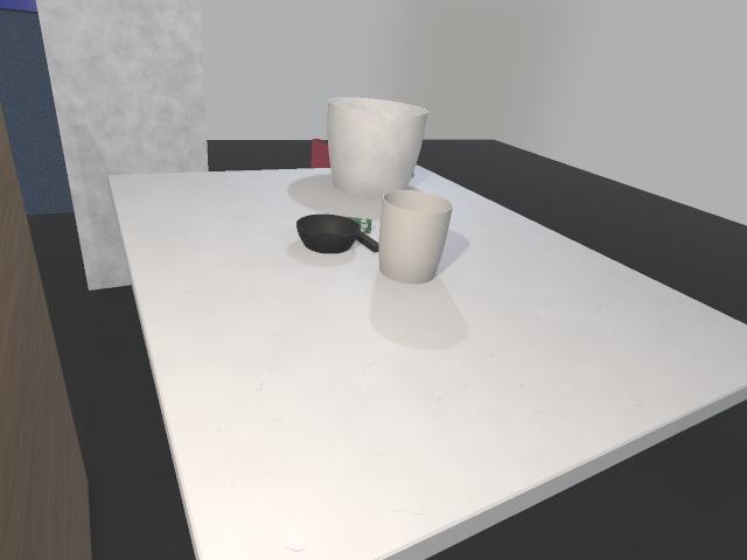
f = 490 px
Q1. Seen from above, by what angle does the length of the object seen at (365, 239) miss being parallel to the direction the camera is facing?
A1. About 36°

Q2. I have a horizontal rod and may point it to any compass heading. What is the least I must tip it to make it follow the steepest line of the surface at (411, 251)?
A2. About 86°

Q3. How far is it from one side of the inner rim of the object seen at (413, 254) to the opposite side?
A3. About 9.7 centimetres

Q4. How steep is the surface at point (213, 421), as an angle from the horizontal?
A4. About 0°

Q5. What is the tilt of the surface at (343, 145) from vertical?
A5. About 6°

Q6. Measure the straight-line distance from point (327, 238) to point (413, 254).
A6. About 14.4 centimetres

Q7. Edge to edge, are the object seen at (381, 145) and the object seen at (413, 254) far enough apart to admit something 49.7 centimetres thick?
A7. Nope

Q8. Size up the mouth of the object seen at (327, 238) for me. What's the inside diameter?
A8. About 9.9 centimetres

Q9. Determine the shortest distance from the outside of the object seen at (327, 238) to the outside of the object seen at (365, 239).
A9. About 1.1 centimetres

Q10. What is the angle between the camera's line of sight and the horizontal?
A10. About 27°

